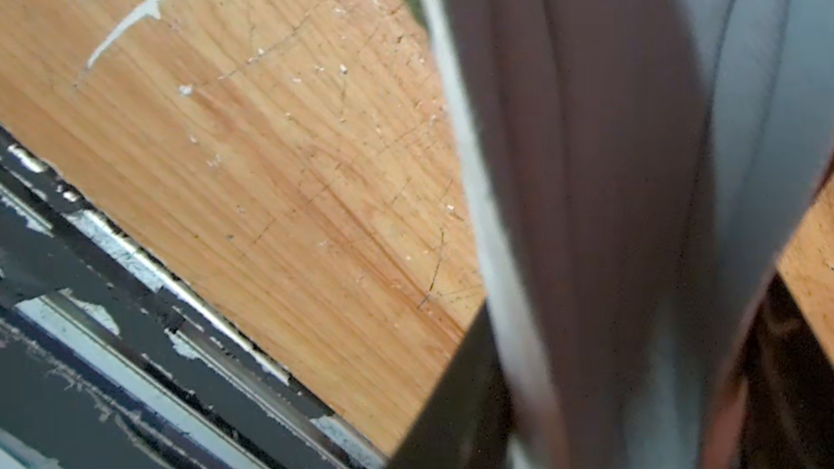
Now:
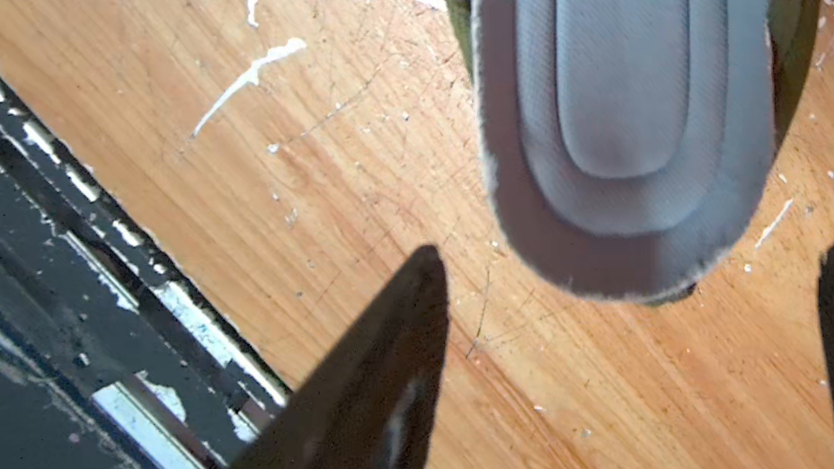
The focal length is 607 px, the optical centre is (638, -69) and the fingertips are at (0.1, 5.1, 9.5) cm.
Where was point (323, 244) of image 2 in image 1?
[253, 192]
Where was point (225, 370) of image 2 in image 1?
[156, 295]
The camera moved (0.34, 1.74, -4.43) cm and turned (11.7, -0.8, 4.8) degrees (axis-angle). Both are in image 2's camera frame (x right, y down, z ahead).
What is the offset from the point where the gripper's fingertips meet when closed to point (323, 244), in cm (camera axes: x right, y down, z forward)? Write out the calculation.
Match in image 1: (253, 192)
Lens distortion: small
With the camera's turn undone = (253, 192) rotated by (-11.7, 0.8, -4.8) degrees = (248, 389)
Disparity in y = 389 - 244 = 145 px
Pixels from centre = 389 - (-69) = 458 px
Depth = (focal length · move down - pixels from centre · move ahead) / disparity = (607 · 1.74 - 458 · (-4.43)) / 145 = (1056.18 - (-2028.94)) / 145 = 3085.12 / 145 = 21.3 cm
Right of the camera ≈ -11.1 cm
Down from the camera ≈ 10.3 cm
From the fingertips = (right, down, depth) - fingertips = (-11.1, 10.3, 21.3) - (0.1, 5.1, 9.5) = (-11.2, 5.2, 11.8) cm
Is that point where the fingertips would close? no
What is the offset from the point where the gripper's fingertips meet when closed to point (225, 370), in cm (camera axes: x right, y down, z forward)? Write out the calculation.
Match in image 1: (156, 295)
Lens distortion: small
With the camera's turn undone = (156, 295) rotated by (-11.7, 0.8, -4.8) degrees = (131, 533)
Disparity in y = 533 - 370 = 163 px
Pixels from centre = 533 - (-69) = 602 px
Depth = (focal length · move down - pixels from centre · move ahead) / disparity = (607 · 1.74 - 602 · (-4.43)) / 163 = (1056.18 - (-2666.86)) / 163 = 3723.04 / 163 = 22.8 cm
Right of the camera ≈ -15.5 cm
Down from the camera ≈ 15.4 cm
From the fingertips = (right, down, depth) - fingertips = (-15.5, 15.4, 22.8) - (0.1, 5.1, 9.5) = (-15.6, 10.3, 13.3) cm
Is that point where the fingertips would close? no
